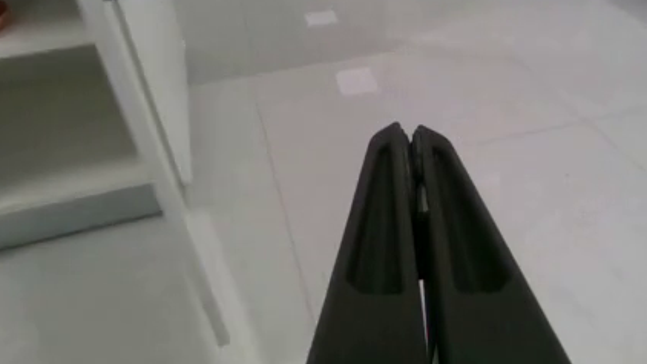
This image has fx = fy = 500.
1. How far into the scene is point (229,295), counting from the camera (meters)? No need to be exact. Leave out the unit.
0.89
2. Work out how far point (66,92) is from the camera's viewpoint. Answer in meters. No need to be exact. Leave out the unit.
1.16
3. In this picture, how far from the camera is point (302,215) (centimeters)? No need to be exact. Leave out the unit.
101
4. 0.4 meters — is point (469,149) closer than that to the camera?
No
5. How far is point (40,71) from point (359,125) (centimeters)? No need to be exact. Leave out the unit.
75
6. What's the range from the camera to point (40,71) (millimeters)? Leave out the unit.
1220
